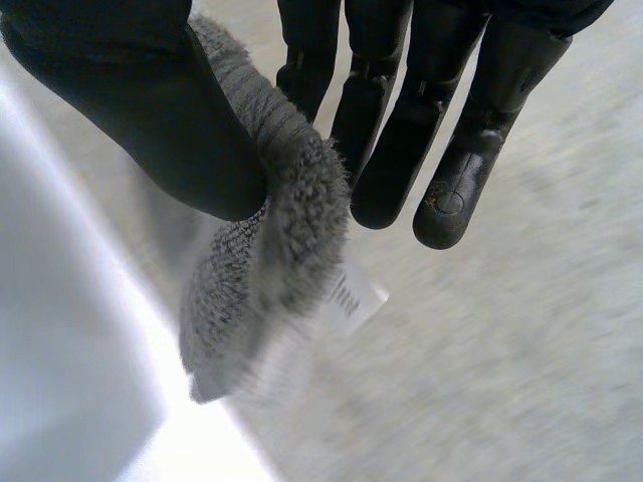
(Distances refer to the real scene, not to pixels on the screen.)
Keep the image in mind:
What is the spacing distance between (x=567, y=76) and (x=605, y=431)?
0.49 metres

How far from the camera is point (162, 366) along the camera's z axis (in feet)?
1.77

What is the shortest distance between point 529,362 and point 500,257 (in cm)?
14.7

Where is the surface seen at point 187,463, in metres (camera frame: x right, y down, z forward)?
(-0.152, 0.262, 0.456)

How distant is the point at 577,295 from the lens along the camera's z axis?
53.5 centimetres

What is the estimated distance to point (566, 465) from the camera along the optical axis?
1.714 feet

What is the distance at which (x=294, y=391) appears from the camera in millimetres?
587

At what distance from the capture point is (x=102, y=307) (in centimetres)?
51.8

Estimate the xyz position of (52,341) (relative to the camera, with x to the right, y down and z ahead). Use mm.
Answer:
(-289, 113, 427)

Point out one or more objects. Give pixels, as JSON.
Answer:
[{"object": "small white label", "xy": [352, 295]}]

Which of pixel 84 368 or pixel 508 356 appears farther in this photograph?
pixel 508 356

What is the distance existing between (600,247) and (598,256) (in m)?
0.01

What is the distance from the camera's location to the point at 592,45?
55.3cm

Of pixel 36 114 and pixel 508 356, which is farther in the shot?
pixel 36 114

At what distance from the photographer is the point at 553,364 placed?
534 millimetres

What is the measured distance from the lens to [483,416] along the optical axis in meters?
0.54

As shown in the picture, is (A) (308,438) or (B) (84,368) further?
(A) (308,438)

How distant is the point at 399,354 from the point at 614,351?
0.28m
